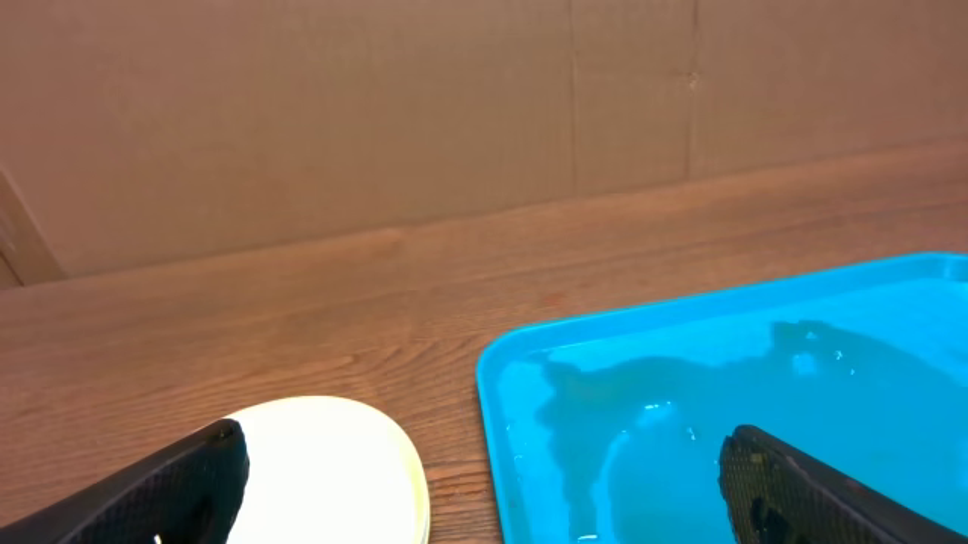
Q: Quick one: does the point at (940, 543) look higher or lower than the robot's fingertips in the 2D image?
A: Lower.
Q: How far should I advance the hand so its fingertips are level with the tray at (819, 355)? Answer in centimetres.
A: 20.0 centimetres.
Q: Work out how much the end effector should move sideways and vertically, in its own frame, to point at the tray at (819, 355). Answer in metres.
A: Right by 0.224 metres, down by 0.122 metres.
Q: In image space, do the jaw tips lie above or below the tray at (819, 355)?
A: Below.
